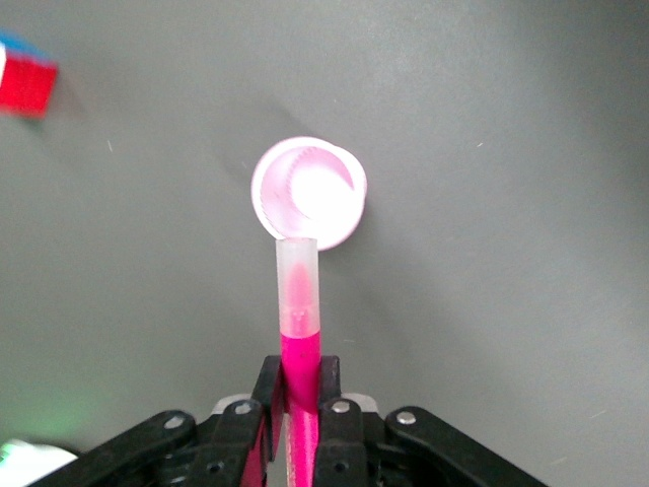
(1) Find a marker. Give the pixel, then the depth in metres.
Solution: (300,304), 0.14 metres
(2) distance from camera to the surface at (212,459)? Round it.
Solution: 0.09 metres
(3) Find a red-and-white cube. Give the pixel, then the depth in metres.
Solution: (26,79), 0.40 metres
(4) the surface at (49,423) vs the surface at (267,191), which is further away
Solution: The surface at (49,423)
